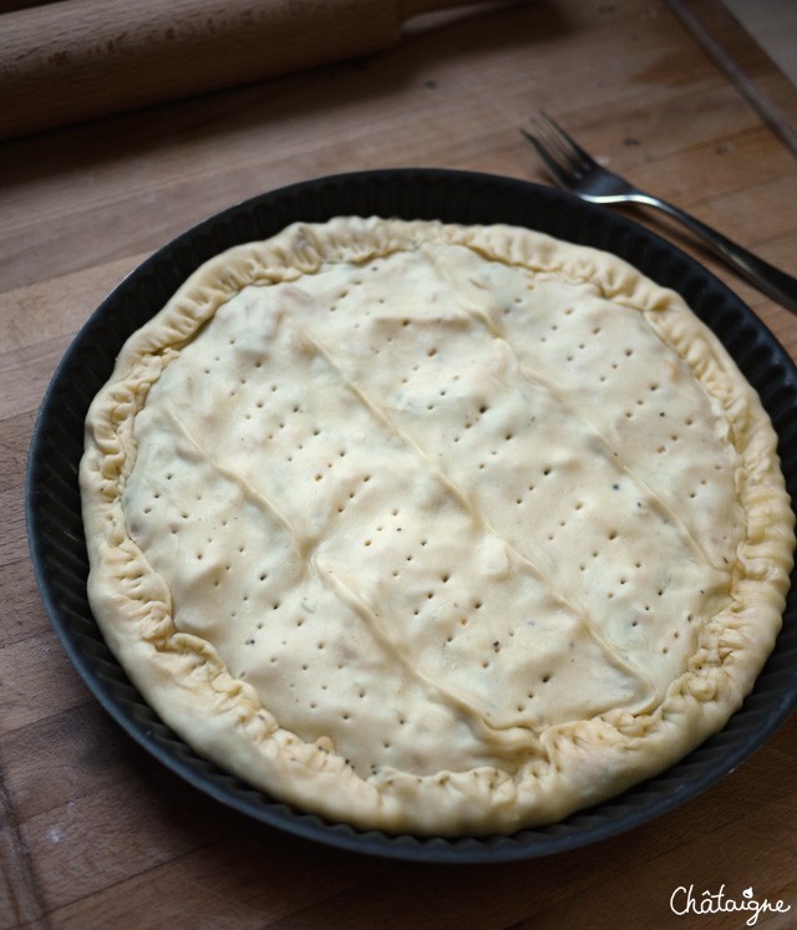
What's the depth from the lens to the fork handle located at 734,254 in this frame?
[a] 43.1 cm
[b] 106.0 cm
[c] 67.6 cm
[c]
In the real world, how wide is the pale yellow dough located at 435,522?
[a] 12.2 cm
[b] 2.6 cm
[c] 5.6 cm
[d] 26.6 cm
[d]
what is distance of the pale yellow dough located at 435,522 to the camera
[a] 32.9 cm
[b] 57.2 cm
[b]
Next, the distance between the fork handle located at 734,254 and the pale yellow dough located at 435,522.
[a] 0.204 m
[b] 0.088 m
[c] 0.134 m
[a]
